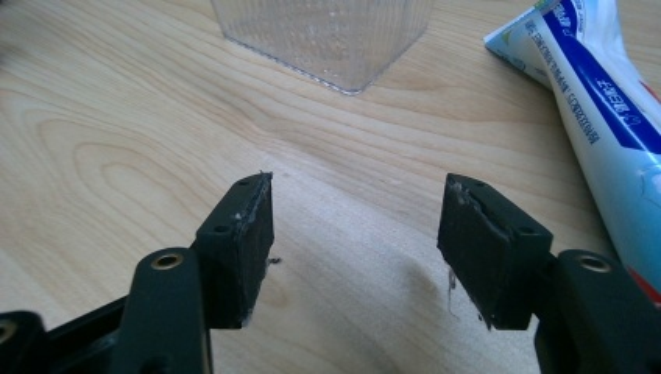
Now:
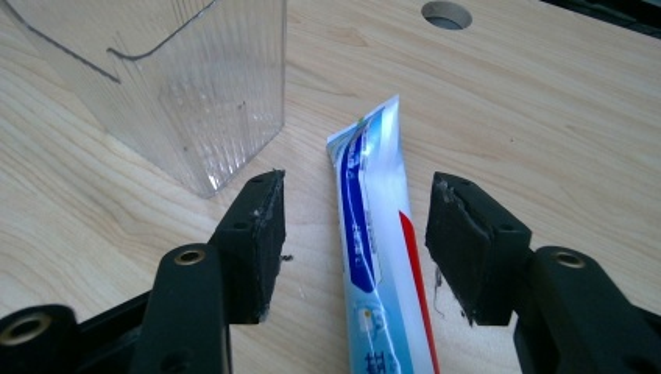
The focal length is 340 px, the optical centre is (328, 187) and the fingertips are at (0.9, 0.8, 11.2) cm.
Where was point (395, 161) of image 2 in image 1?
[612, 30]
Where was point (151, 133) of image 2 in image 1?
out of view
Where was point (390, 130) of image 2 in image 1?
out of view
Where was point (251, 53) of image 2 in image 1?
out of view
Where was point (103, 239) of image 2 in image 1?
[236, 135]
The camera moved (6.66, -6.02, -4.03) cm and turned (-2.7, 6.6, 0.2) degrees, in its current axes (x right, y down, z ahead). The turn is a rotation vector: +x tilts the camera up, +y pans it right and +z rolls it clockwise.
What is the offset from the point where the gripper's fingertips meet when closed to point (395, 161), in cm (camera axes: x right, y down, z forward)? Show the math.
Same point in image 1: (612, 30)
Lens distortion: small
With the camera's turn undone = (612, 30) rotated by (2.7, -6.6, -0.2) degrees = (556, 23)
Shift in x = 556 - 395 = 161 px
Pixels from centre = 556 - 328 = 228 px
Depth = (focal length * move right - pixels from centre * move ahead) / shift = (340 * 6.66 - 228 * (-4.03)) / 161 = (2264.4 - (-918.84)) / 161 = 3183.24 / 161 = 19.8 cm
Right of the camera = (x - centre x) * depth / focal length = (395 - 328) * 19.8 / 340 = 3.9 cm
Down from the camera = (y - centre y) * depth / focal length = (161 - 187) * 19.8 / 340 = -1.5 cm
Offset = (right, down, depth) - fingertips = (3.9, -1.5, 19.8) - (0.9, 0.8, 11.2) = (3.0, -2.3, 8.6) cm
Would closing now pinch that exact spot? no
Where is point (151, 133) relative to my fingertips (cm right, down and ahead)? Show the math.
Same point in image 1: out of view, so can't triangulate
Depth by eye ~ 16.4 cm
Right of the camera = (x - centre x) * depth / focal length = (151 - 328) * 16.4 / 340 = -8.5 cm
Down from the camera = (y - centre y) * depth / focal length = (133 - 187) * 16.4 / 340 = -2.6 cm
Offset = (right, down, depth) - fingertips = (-8.5, -2.6, 16.4) - (0.9, 0.8, 11.2) = (-9.4, -3.4, 5.2) cm
Would closing now pinch that exact spot? no
